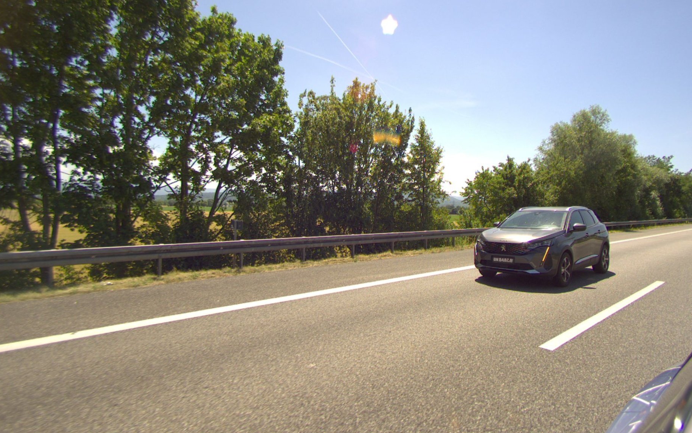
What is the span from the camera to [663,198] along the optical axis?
189 ft

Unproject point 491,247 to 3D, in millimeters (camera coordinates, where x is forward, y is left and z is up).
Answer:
(8236, -3192, -649)

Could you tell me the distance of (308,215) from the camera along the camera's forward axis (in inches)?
573

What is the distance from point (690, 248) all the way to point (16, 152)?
22.2 metres

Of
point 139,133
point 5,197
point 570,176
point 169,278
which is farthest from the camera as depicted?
point 570,176

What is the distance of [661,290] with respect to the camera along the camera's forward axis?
23.2ft

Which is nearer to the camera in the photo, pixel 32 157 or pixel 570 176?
pixel 32 157

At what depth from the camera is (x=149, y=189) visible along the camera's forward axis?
12345 mm

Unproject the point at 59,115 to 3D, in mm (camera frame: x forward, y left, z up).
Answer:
(10959, 8458, 2869)

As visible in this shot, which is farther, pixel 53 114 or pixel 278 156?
pixel 278 156

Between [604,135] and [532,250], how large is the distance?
37135 mm

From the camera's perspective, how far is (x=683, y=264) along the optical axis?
34.1 feet

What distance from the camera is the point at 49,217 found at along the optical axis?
36.6 feet

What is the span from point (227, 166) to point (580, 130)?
37733mm

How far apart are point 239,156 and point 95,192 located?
4.98 metres

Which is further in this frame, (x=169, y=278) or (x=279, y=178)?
(x=279, y=178)

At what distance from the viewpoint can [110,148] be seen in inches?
450

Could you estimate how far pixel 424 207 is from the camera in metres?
20.0

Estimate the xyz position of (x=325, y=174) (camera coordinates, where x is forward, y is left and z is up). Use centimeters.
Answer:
(1576, 86, 170)

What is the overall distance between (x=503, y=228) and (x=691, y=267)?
18.9 ft

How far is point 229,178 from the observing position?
46.5ft

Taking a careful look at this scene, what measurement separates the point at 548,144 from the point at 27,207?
4114 cm

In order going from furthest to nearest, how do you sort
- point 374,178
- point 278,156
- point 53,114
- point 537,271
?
point 374,178, point 278,156, point 53,114, point 537,271
